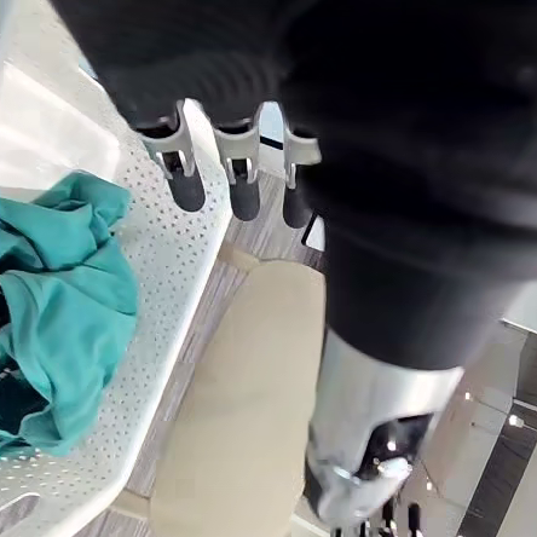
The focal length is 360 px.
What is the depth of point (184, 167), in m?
0.135
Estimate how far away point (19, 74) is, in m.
0.229
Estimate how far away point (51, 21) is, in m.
0.167
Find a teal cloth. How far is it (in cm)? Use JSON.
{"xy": [36, 328], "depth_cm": 24.5}
